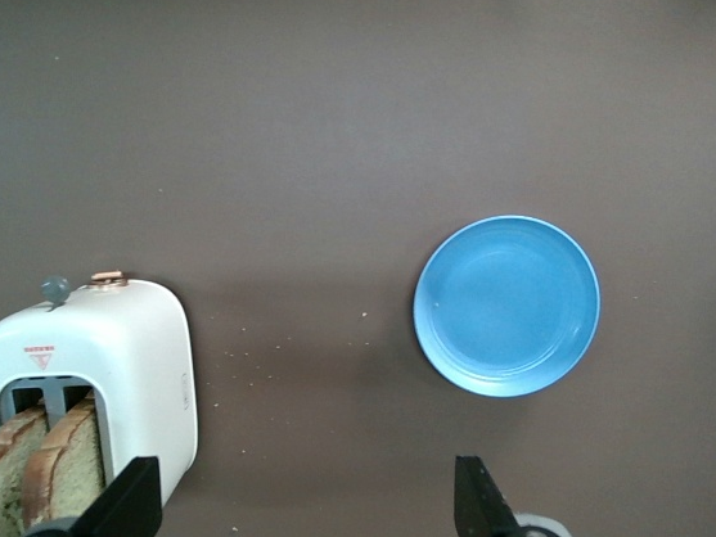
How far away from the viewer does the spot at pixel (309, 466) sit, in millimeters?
575 mm from the camera.
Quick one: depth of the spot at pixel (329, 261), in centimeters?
Estimated at 55 cm.
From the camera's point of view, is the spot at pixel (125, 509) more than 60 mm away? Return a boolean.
true
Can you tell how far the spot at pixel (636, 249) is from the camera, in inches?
I'd estimate 22 in.
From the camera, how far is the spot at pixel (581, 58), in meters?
0.53 m from the camera.
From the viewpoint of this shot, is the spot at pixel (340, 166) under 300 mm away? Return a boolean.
false
